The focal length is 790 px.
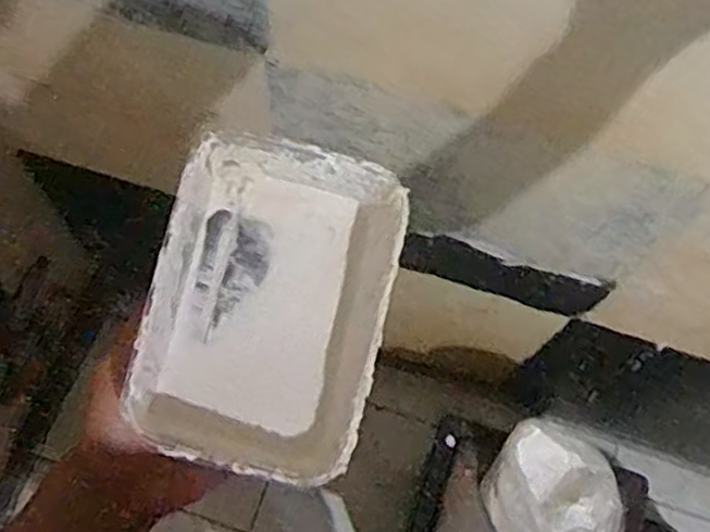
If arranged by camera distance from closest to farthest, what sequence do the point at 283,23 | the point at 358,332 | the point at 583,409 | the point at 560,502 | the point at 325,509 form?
the point at 358,332
the point at 283,23
the point at 560,502
the point at 583,409
the point at 325,509

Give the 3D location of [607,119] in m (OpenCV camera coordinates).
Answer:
(0.198, -0.115, 0.629)

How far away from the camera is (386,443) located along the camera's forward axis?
1383 millimetres

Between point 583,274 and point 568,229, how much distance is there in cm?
9.3

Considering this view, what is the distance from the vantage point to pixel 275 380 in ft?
1.409

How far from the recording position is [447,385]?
1.322m

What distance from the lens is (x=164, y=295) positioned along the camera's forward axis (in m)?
0.394

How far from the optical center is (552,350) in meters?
1.241

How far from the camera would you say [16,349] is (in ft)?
3.622

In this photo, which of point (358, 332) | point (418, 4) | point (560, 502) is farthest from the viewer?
point (560, 502)

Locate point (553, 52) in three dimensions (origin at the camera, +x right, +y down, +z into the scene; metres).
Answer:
(0.144, -0.155, 0.578)

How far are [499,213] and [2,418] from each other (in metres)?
0.782

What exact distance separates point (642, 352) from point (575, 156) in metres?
0.589

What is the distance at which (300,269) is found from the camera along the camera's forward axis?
44.2cm

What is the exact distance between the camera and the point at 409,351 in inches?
51.77

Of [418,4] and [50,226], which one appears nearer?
[418,4]

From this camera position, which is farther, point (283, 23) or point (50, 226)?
point (50, 226)

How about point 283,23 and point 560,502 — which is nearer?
point 283,23

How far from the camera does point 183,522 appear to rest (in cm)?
127.5

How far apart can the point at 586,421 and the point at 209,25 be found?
0.851m

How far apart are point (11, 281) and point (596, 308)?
30.45 inches

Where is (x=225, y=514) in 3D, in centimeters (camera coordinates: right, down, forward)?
(-21.7, 41.7, 130.9)

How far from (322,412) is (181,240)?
0.385 feet
